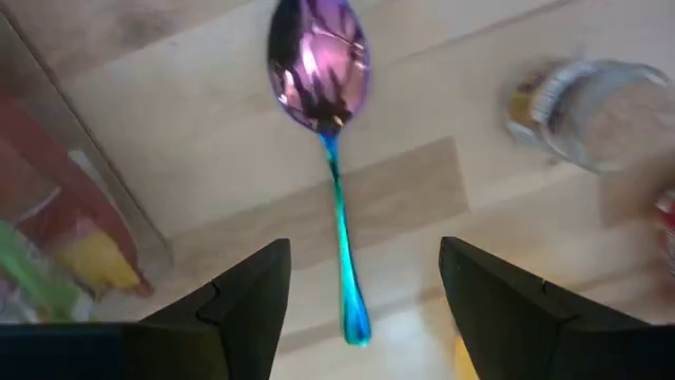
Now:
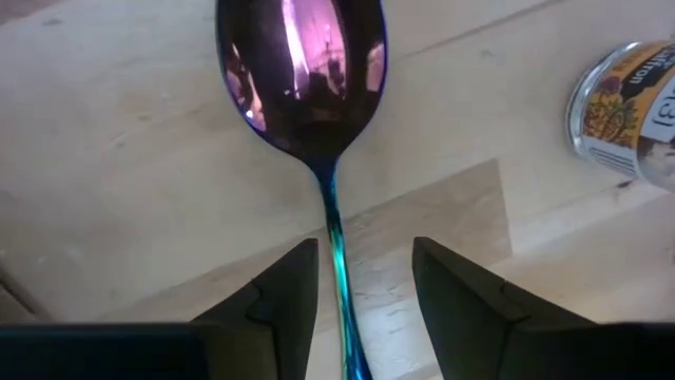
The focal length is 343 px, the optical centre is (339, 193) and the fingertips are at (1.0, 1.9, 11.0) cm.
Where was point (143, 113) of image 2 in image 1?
[219, 98]
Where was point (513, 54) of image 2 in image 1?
[460, 65]
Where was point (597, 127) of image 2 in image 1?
[515, 115]
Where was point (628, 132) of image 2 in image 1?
[526, 117]
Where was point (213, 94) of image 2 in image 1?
[262, 87]
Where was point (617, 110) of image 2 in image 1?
[523, 103]
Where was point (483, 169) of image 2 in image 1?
[443, 143]
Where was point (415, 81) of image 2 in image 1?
[394, 82]
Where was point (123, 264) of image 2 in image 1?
[200, 197]
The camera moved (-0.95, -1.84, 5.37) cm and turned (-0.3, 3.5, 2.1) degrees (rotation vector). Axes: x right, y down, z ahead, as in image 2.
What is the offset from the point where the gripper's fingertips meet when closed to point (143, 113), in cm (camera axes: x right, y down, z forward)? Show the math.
Same point in image 1: (219, 98)
Lens distortion: small
Without the rotation = (219, 98) rotated by (0.3, -3.5, -2.1) degrees = (191, 99)
Parallax in x = 191 − 143 = 48 px
Pixels from centre = 191 − 339 = -148 px
Depth = (focal length × move right − pixels from centre × move ahead) / parallax = (343 × (-0.95) − (-148) × 5.37) / 48 = (-325.85 − (-794.76)) / 48 = 468.91 / 48 = 9.8 cm
Right of the camera = (x − centre x) × depth / focal length = (143 − 339) × 9.8 / 343 = -5.6 cm
Down from the camera = (y − centre y) × depth / focal length = (113 − 193) × 9.8 / 343 = -2.3 cm
From the fingertips = (right, down, depth) − fingertips = (-5.6, -2.3, 9.8) − (1.0, 1.9, 11.0) = (-6.6, -4.2, -1.2) cm
Between the fingers? no
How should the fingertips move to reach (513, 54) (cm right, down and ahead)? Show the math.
Same point in image 1: (460, 65)
Lens distortion: small
Without the rotation = (460, 65) rotated by (0.3, -3.5, -2.1) degrees = (432, 61)
Parallax in x = 432 − 513 = -81 px
Pixels from centre = 432 − 339 = 93 px
Depth = (focal length × move right − pixels from centre × move ahead) / parallax = (343 × (-0.95) − 93 × 5.37) / (-81) = (-325.85 − 499.41) / (-81) = -825.26 / (-81) = 10.2 cm
Right of the camera = (x − centre x) × depth / focal length = (513 − 339) × 10.2 / 343 = 5.2 cm
Down from the camera = (y − centre y) × depth / focal length = (54 − 193) × 10.2 / 343 = -4.1 cm
From the fingertips = (right, down, depth) − fingertips = (5.2, -4.1, 10.2) − (1.0, 1.9, 11.0) = (4.2, -6.0, -0.8) cm
Between the fingers? no
